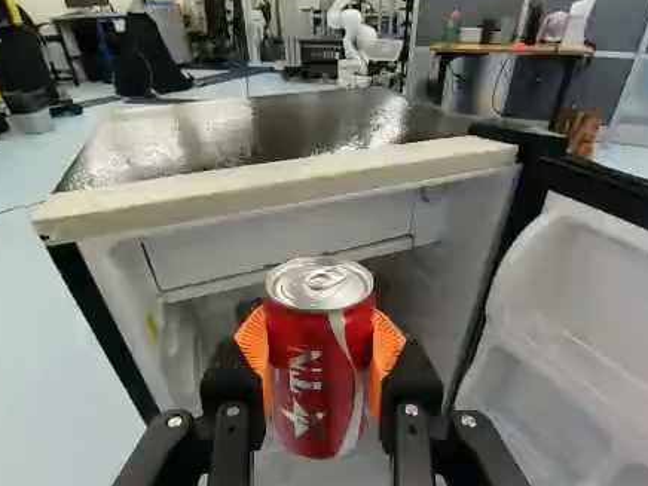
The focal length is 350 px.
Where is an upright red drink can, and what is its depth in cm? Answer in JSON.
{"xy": [318, 375], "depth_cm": 16.9}
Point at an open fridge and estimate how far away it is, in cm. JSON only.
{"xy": [283, 198], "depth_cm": 30.5}
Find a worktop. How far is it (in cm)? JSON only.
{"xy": [489, 49], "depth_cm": 248.1}
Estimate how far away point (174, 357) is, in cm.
45.2
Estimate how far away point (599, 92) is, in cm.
274.5
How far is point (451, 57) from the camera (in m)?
2.734
